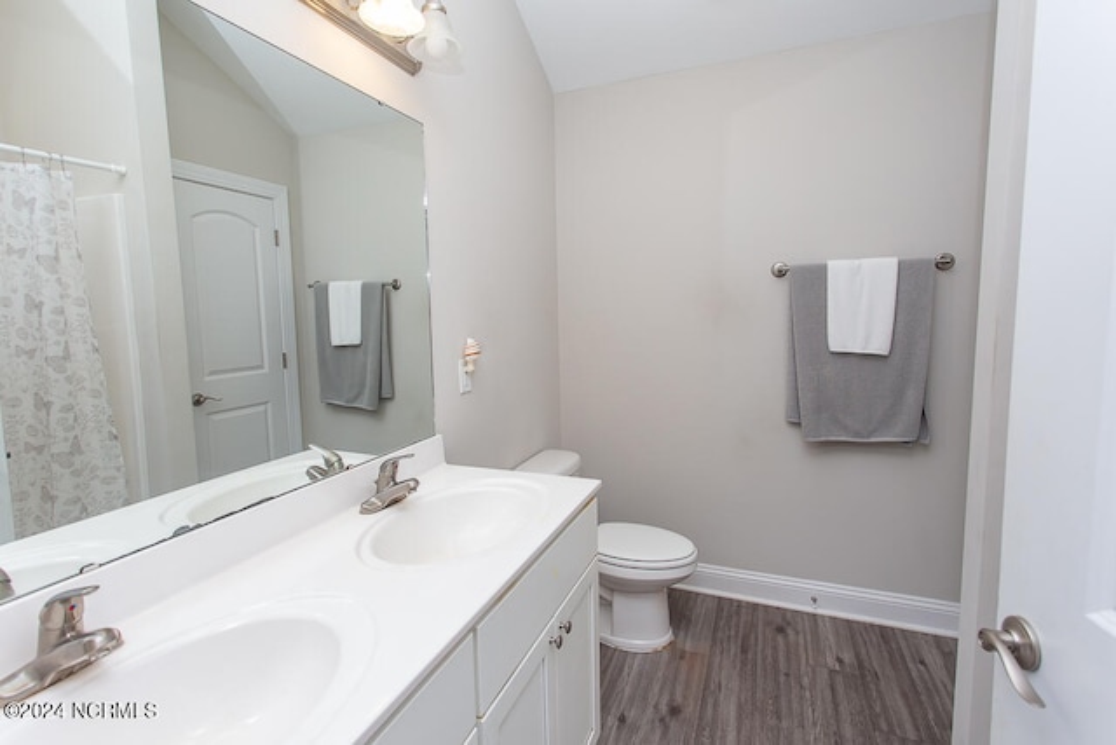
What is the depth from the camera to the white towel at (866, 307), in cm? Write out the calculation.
Edges: (862, 258), (862, 355)
Real size across the line of sight ≈ 37.7 cm
Apparent size = 355 - 258 = 97 px
Focal length ≈ 520 px
Depth = focal length * real size / apparent size = 520 * 37.7 / 97 = 202.1 cm
